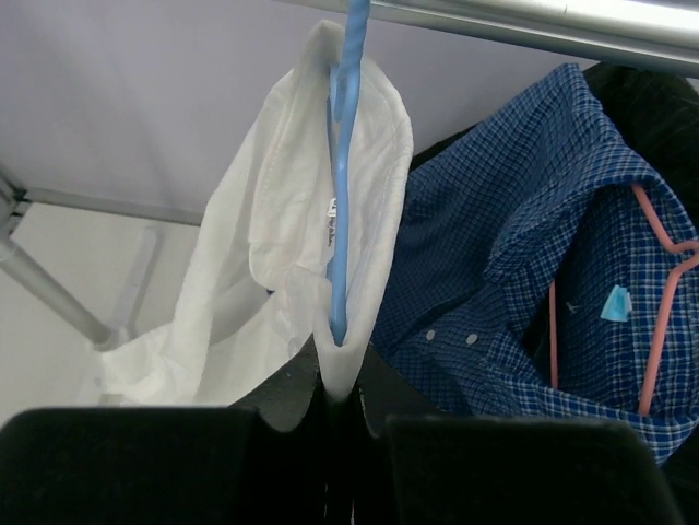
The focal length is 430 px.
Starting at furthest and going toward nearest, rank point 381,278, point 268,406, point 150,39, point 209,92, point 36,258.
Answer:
point 36,258 > point 209,92 > point 150,39 > point 381,278 > point 268,406

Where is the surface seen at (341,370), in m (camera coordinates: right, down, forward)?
(-0.002, 0.024, 0.097)

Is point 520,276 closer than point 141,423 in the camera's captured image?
No

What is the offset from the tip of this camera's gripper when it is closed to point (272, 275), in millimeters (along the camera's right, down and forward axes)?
(-32, -16, 49)

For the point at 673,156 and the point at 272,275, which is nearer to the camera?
the point at 272,275

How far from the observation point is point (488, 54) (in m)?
0.42

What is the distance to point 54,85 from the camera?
0.53 metres

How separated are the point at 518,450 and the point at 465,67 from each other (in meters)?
0.48

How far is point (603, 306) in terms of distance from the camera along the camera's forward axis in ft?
0.81

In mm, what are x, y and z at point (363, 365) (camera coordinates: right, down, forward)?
(3, 23, 101)

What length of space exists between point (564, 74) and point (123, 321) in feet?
1.92

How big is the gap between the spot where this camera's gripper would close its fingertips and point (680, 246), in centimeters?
17.6

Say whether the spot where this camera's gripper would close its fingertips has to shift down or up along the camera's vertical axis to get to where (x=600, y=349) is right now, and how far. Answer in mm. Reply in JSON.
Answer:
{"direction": "down", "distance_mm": 28}

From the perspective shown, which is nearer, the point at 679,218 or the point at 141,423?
the point at 141,423

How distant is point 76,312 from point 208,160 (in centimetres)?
26.5

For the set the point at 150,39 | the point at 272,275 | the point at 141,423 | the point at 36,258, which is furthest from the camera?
the point at 36,258

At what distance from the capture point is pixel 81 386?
1.802ft

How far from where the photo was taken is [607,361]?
0.24 metres

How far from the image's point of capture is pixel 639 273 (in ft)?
0.76

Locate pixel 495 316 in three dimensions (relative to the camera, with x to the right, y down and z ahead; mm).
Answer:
(144, 50, 422)

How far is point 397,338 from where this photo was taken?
1.892 ft

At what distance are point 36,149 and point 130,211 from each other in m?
0.15

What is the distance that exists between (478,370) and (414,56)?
0.32m

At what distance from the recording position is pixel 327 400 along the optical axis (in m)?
0.08

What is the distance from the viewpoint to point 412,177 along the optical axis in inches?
21.01

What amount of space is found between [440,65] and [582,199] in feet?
0.81

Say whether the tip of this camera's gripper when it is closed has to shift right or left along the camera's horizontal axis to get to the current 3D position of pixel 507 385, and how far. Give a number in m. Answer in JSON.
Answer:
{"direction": "right", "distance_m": 0.097}
